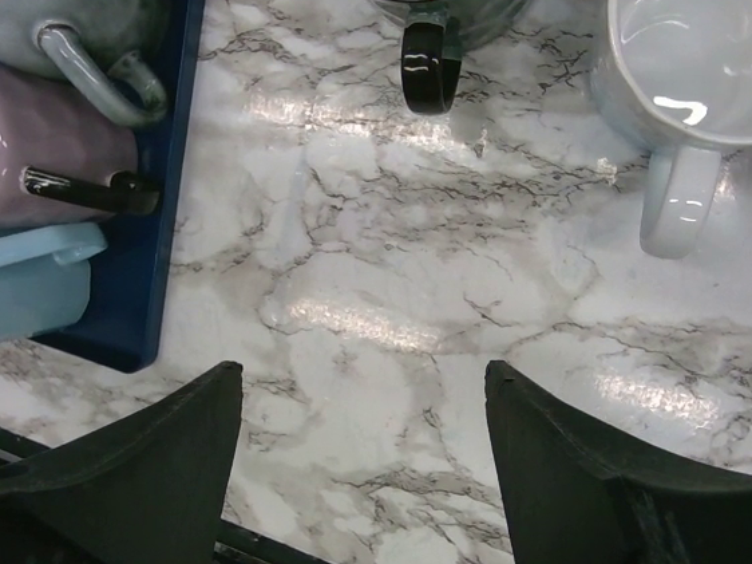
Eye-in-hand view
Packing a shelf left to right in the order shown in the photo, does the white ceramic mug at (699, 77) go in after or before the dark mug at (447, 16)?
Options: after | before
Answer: after
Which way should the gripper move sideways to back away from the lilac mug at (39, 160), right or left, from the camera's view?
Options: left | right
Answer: right
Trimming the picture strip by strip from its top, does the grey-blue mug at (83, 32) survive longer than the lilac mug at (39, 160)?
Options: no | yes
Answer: no
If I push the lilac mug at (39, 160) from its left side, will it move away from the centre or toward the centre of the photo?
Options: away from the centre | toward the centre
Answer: toward the centre
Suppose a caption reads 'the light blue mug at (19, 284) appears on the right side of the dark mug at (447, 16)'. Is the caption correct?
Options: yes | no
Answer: no
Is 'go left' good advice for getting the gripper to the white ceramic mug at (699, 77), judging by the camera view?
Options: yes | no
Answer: no
